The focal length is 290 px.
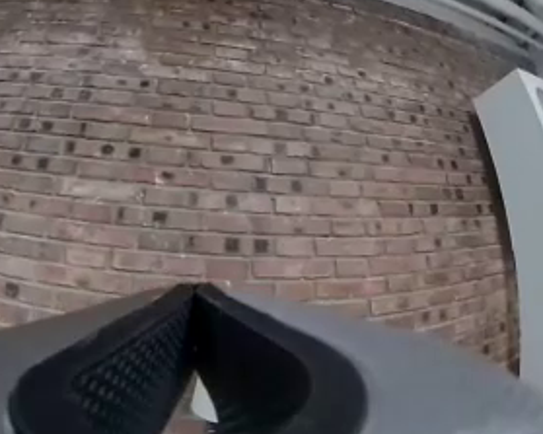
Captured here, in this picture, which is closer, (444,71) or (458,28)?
(444,71)

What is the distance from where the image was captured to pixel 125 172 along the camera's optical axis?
722 mm

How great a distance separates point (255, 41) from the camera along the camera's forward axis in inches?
37.48

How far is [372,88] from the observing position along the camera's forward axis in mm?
1079

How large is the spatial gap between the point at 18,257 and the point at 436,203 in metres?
1.33

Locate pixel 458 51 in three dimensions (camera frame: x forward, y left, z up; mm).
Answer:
(1387, -1089, 828)

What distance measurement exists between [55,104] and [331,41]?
1.07m

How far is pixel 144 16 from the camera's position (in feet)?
2.70

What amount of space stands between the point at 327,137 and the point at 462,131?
0.71m

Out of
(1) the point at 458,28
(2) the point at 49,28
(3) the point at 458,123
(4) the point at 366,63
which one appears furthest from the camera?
(1) the point at 458,28

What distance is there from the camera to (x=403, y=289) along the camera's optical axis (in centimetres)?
94.4

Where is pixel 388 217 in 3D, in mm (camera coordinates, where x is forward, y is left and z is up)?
(974, -379, -9)

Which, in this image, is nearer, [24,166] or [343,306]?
[24,166]

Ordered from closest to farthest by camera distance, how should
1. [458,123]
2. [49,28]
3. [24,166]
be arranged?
[24,166] < [49,28] < [458,123]

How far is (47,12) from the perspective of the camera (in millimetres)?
690

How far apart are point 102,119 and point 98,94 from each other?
0.310ft

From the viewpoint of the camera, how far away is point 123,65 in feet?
2.52

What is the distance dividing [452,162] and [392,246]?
489 mm

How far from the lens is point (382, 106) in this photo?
1.07 meters

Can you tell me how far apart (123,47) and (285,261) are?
0.86 m

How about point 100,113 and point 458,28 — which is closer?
point 100,113

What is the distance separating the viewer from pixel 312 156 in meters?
0.92

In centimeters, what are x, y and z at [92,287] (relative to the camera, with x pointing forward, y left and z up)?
(64.9, 42.8, -19.5)
